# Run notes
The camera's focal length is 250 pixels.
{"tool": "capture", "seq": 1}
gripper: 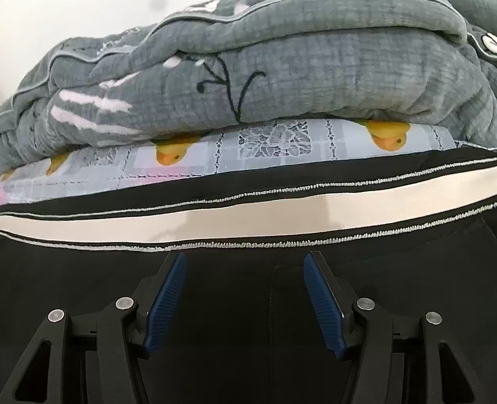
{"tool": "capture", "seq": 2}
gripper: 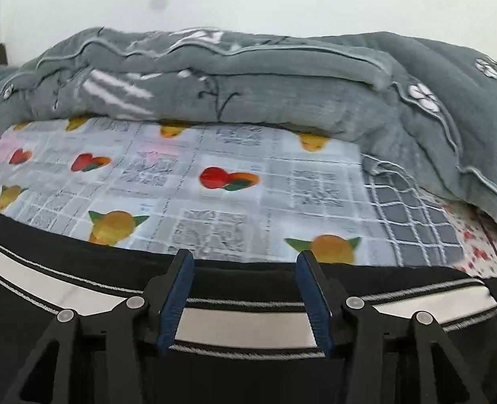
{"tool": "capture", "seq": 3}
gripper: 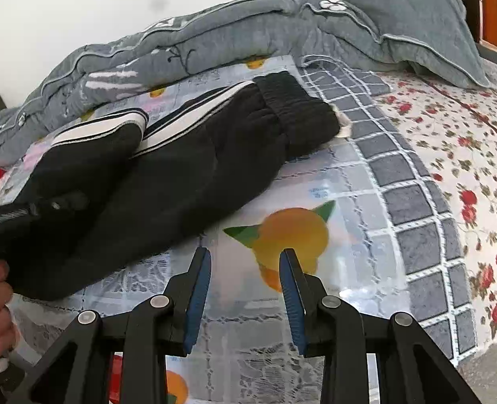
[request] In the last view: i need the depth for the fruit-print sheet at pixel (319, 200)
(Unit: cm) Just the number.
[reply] 18.5
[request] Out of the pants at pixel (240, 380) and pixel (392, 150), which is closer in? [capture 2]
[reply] pants at pixel (240, 380)
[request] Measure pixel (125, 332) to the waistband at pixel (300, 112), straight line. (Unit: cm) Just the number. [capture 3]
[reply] 21.7
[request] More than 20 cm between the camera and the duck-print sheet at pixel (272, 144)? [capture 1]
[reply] Yes.
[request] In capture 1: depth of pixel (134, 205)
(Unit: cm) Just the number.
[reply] 21.3
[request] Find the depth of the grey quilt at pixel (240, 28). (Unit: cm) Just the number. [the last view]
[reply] 41.9
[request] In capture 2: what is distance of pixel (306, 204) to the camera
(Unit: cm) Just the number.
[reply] 30.5
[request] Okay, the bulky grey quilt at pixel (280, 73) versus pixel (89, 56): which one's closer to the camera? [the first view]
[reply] bulky grey quilt at pixel (280, 73)
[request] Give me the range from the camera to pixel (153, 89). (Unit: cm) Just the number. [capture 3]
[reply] 51.8
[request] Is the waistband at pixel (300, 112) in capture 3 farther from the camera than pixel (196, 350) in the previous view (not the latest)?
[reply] Yes.
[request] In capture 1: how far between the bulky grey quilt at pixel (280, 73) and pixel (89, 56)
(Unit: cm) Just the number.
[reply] 29.3
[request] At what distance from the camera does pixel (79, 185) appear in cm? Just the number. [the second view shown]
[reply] 30.2
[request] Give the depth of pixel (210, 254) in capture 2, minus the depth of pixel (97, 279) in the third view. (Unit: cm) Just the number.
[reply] 5.7
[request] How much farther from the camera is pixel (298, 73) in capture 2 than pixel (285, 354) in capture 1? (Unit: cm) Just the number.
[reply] 21.0
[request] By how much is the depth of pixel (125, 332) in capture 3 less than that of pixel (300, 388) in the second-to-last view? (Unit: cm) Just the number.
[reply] 6.2
